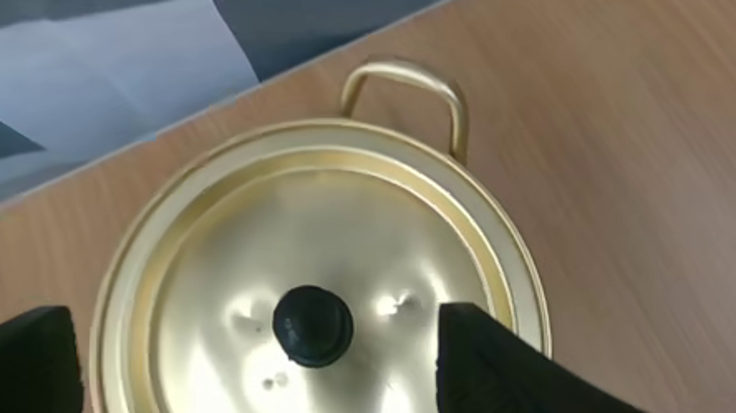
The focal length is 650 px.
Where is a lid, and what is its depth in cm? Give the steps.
Location: (266, 357)
Edges: (93, 340), (547, 340)
Size in pixels = 547 - 93 = 454 px
Real size ≈ 17.2 cm
Distance from the camera = focal length · real size / size in pixels = 650 · 17.2 / 454 = 24.6 cm
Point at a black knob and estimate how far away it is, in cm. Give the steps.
Location: (312, 324)
Edges: (283, 296), (340, 354)
Size in pixels = √((340 - 283)² + (354 - 296)²) = 81 px
Real size ≈ 2.9 cm
Distance from the camera = focal length · real size / size in pixels = 650 · 2.9 / 81 = 23.3 cm
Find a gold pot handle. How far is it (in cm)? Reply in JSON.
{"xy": [405, 72], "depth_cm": 24.6}
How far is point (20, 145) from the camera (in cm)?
42.2
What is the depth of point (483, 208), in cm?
25.0
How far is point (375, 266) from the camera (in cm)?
24.6
